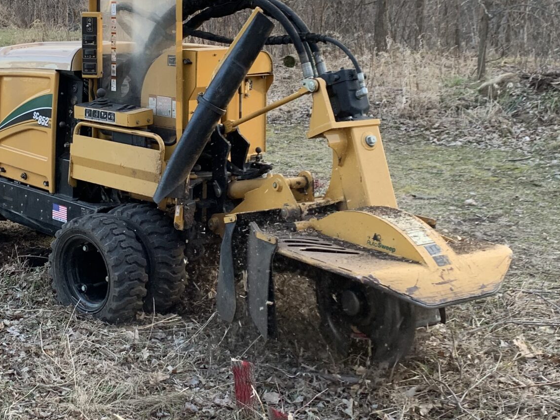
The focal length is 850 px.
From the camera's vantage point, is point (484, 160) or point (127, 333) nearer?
point (127, 333)

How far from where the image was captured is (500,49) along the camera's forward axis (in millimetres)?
15801

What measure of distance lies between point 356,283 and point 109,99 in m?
1.99

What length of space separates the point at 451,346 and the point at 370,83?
9237mm

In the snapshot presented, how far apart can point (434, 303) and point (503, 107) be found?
8324 mm

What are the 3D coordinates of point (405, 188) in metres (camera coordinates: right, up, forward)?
(1.19, 0.22, 8.53)

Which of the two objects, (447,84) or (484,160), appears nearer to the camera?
(484,160)

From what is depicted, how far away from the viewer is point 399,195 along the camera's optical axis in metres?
8.20

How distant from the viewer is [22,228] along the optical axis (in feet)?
23.1

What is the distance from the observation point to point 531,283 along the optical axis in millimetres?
5806

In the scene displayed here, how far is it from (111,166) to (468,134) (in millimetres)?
7032

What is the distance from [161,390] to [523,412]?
1.66m

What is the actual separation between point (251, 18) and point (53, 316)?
2.13 metres

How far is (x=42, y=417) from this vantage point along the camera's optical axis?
3878 mm

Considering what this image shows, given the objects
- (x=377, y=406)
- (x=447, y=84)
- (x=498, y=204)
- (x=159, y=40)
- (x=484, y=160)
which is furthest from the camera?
(x=447, y=84)

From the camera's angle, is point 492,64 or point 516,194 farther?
point 492,64

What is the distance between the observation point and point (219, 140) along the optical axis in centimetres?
486

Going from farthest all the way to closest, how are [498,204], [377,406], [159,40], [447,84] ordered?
1. [447,84]
2. [498,204]
3. [159,40]
4. [377,406]

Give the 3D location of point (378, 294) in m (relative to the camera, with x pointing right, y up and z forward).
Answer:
(0.49, -0.43, 4.54)

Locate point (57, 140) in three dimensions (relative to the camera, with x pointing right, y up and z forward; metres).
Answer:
(-1.47, 0.46, 5.48)

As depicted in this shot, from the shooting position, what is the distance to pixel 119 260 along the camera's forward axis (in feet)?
15.5

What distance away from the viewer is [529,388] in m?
4.31

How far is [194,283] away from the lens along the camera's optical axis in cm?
532
